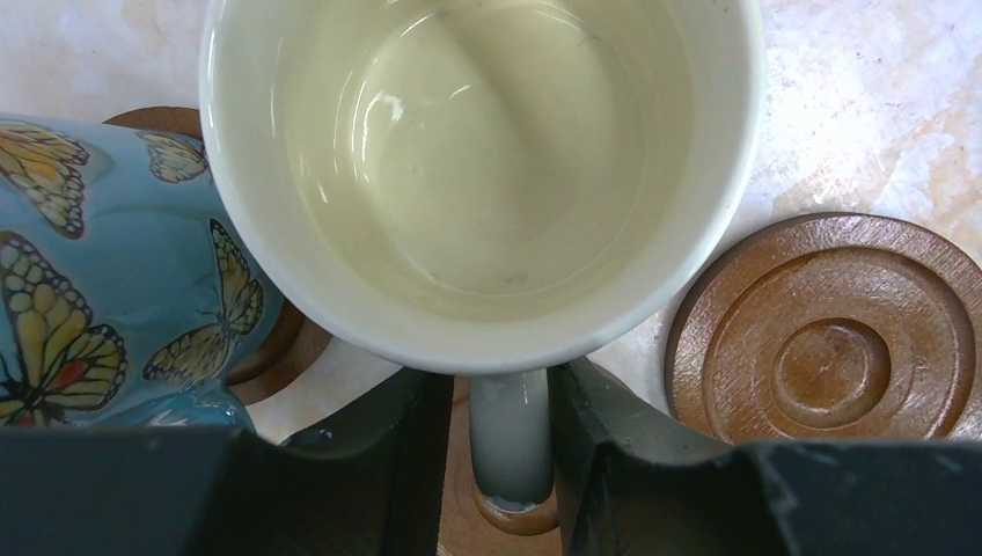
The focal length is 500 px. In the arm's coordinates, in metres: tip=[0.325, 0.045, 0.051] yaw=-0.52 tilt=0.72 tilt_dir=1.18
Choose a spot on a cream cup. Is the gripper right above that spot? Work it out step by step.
Cream cup: at (482, 174)
Where the gripper would land: (499, 342)
Gap right in the image ~ -0.008 m
Gap up in the image ~ 0.051 m
Image right, in the arm's axes = (cos(yaw), sin(yaw)) = (cos(-0.52), sin(-0.52)) = (0.868, -0.497)
Image up, in the arm's axes = (-sin(yaw), cos(yaw)) = (0.497, 0.868)
Move = gap right * image right + gap up * image up = -0.008 * (0.868, -0.497) + 0.051 * (0.497, 0.868) = (0.018, 0.048) m
Target = tip + move = (0.325, 0.045) + (0.018, 0.048) = (0.343, 0.093) m
Length of the move = sqrt(0.018**2 + 0.048**2) = 0.051 m
Lined up (within 0.02 m)? 0.051 >= 0.02, so no
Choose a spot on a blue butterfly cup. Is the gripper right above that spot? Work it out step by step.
Blue butterfly cup: at (103, 290)
Where the gripper would land: (499, 342)
Gap right in the image ~ -0.072 m
Gap up in the image ~ 0.025 m
Image right, in the arm's axes = (cos(yaw), sin(yaw)) = (cos(-0.52), sin(-0.52)) = (0.868, -0.497)
Image up, in the arm's axes = (-sin(yaw), cos(yaw)) = (0.497, 0.868)
Move = gap right * image right + gap up * image up = -0.072 * (0.868, -0.497) + 0.025 * (0.497, 0.868) = (-0.050, 0.057) m
Target = tip + move = (0.325, 0.045) + (-0.050, 0.057) = (0.275, 0.102) m
Length of the move = sqrt((-0.050)**2 + 0.057**2) = 0.076 m
Lined up (within 0.02 m)? 0.076 >= 0.02, so no
